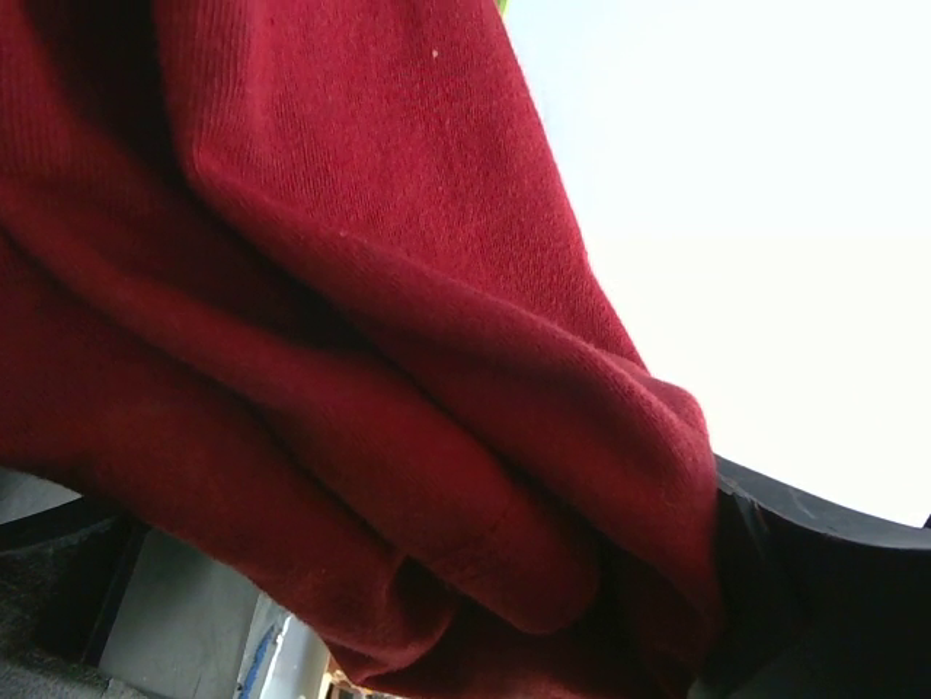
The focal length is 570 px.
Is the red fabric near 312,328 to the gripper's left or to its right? left
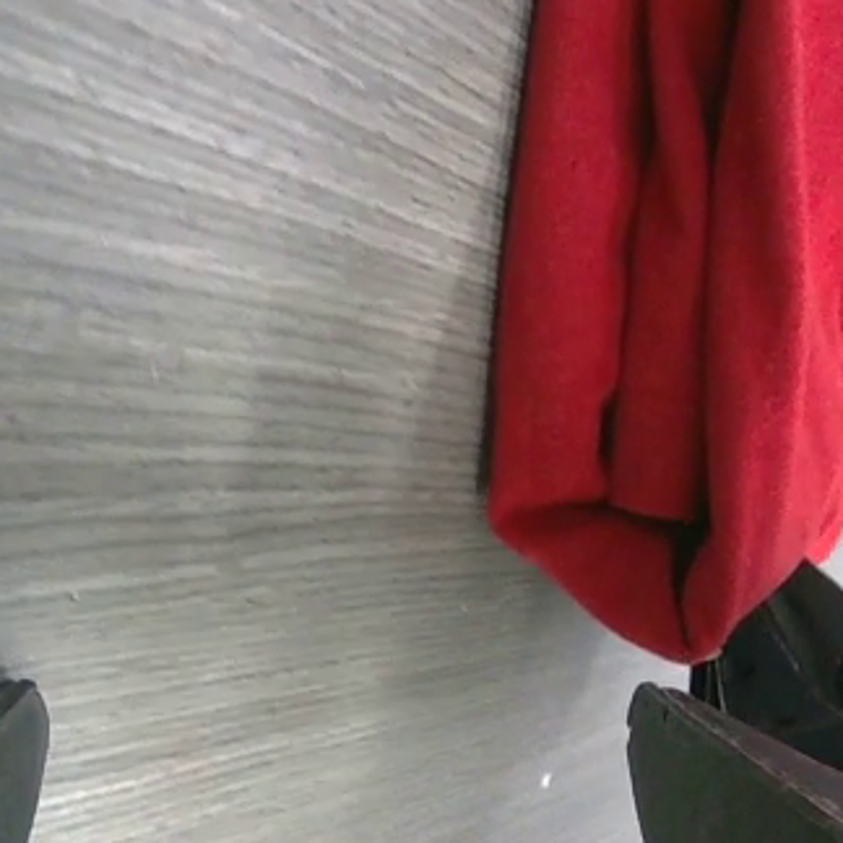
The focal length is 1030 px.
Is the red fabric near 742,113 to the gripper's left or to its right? right
